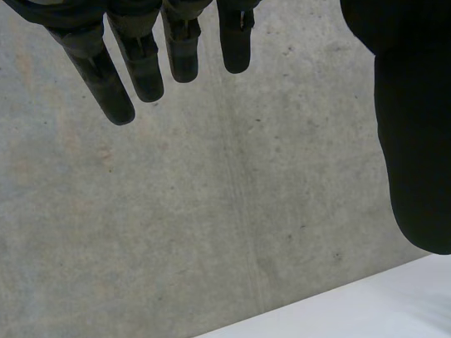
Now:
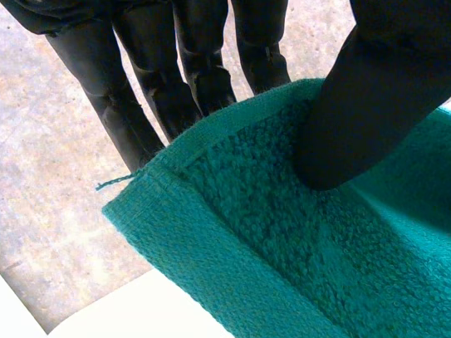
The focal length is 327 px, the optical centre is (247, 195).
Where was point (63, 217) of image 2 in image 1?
[32, 298]
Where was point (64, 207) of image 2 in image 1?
[37, 288]
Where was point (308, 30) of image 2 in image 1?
[303, 176]
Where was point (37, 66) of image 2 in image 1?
[59, 158]
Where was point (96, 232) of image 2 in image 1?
[59, 319]
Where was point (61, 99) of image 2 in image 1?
[69, 190]
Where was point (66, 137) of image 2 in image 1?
[62, 224]
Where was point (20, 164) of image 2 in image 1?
[9, 240]
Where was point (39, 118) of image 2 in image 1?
[43, 202]
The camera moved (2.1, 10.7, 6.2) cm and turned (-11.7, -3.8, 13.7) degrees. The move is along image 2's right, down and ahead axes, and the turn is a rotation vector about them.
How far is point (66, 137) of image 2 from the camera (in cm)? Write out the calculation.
Same point in image 1: (62, 224)
Lens distortion: small
Without the rotation = (62, 224) rotated by (11.7, 3.8, -13.7) degrees = (95, 197)
Shift in y = 197 − 137 = 60 px
Pixels from centre = 197 − 195 = 2 px
Depth = (focal length × move down − pixels from centre × move ahead) / shift = (327 × 10.7 − 2 × 6.2) / 60 = (3498.9 − 12.4) / 60 = 3486.5 / 60 = 58.1 cm
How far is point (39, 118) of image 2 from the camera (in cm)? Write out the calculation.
Same point in image 1: (43, 202)
Lens distortion: small
Without the rotation = (43, 202) rotated by (11.7, 3.8, -13.7) degrees = (71, 181)
Shift in y = 181 − 118 = 63 px
Pixels from centre = 181 − 195 = -14 px
Depth = (focal length × move down − pixels from centre × move ahead) / shift = (327 × 10.7 − (-14) × 6.2) / 63 = (3498.9 − (-86.8)) / 63 = 3585.7 / 63 = 56.9 cm
